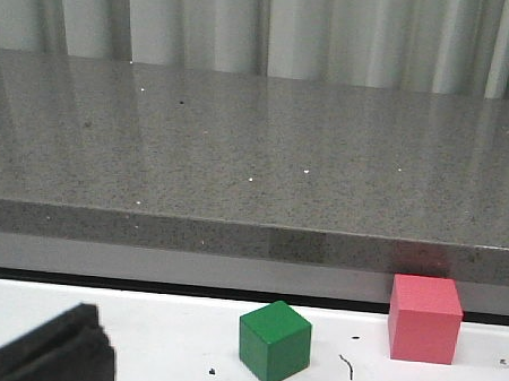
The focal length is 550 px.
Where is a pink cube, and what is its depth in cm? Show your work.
Position in the image: (425, 310)
Edges: (421, 361), (429, 277)
Span in the image = sqrt((429 - 421)**2 + (361 - 277)**2) = 84 px
Actual span ~ 8.2 cm
Distance = focal length * actual span / span in the image = 550 * 8.2 / 84 = 53.7 cm
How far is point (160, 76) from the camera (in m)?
1.03
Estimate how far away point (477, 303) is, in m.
0.59
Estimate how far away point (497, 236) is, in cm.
57.6
